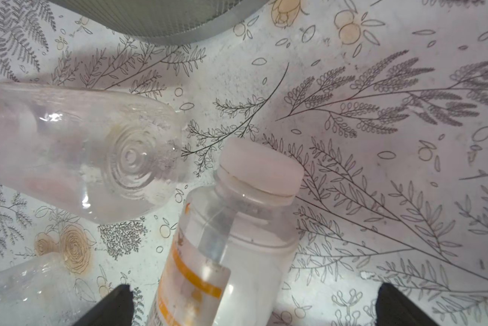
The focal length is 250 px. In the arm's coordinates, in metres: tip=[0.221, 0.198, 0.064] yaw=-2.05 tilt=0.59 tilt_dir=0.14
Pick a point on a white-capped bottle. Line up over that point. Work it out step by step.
White-capped bottle: pixel (230, 248)
Going straight down, the gripper lands at: (292, 251)
Gap right in the image ~ -0.012 m
Gap up in the image ~ 0.016 m
Image right, in the arm's axes = (cos(yaw), sin(yaw)) = (cos(-2.05), sin(-2.05)) = (-0.461, -0.887)
Image up, in the arm's axes = (-sin(yaw), cos(yaw)) = (0.887, -0.461)
Move = gap right * image right + gap up * image up = -0.012 * (-0.461, -0.887) + 0.016 * (0.887, -0.461) = (0.020, 0.003) m
Target = tip + move = (0.221, 0.198) + (0.020, 0.003) = (0.241, 0.201) m
Length of the move = sqrt(0.020**2 + 0.003**2) = 0.02022 m
Already lined up (within 0.02 m)? 0.02022 >= 0.02, so no
